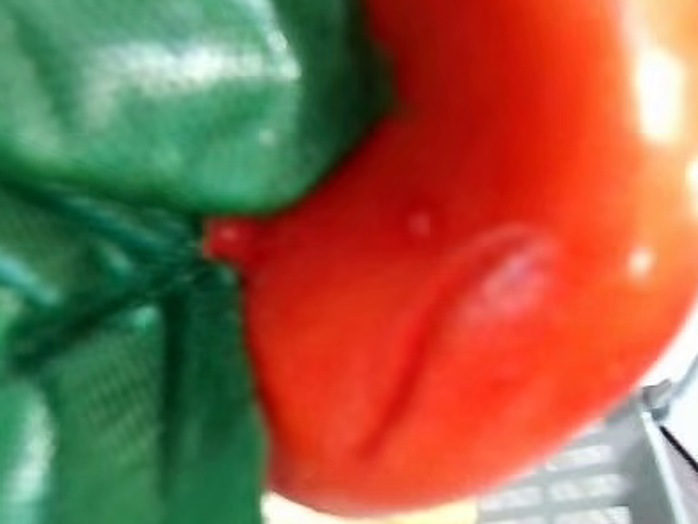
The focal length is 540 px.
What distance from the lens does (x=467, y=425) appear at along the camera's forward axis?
73 mm

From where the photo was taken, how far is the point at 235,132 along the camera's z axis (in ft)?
0.175

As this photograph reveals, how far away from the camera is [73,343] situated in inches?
2.27

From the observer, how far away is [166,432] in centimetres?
6.1

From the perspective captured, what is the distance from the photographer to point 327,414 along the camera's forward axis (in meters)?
0.068

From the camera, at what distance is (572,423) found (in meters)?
0.074

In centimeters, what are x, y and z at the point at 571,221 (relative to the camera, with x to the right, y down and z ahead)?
(2.8, -0.5, 6.4)

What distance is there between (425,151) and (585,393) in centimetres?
4.0

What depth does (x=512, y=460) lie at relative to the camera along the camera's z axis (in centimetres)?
7.7

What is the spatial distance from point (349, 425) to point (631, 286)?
4.1 centimetres

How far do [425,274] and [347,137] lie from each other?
2.1 cm

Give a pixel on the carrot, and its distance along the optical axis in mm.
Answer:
[519, 146], 66 mm

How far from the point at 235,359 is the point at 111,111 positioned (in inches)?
1.13

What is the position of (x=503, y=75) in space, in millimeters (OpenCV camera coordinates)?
(19, -24, 64)

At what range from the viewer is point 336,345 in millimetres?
67
